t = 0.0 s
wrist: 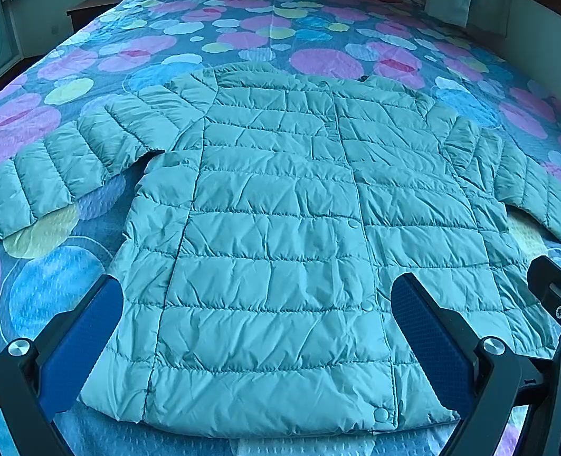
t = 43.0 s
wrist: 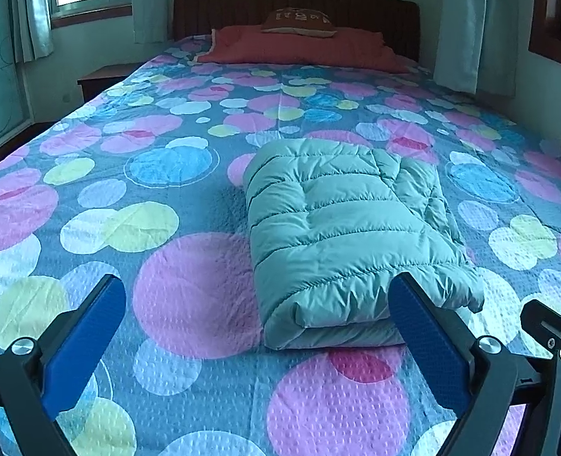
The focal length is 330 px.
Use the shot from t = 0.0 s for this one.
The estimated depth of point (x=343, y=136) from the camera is 43.3 cm.
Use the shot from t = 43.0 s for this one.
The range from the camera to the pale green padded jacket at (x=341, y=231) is 29.5 cm.
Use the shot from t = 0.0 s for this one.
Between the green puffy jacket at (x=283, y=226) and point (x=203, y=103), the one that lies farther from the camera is point (x=203, y=103).
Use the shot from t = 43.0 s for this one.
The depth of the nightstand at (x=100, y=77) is 147.8 cm.
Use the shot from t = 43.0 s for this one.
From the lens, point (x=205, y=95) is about 86.7 cm away.
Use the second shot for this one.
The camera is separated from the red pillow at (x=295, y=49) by 130.2 cm.
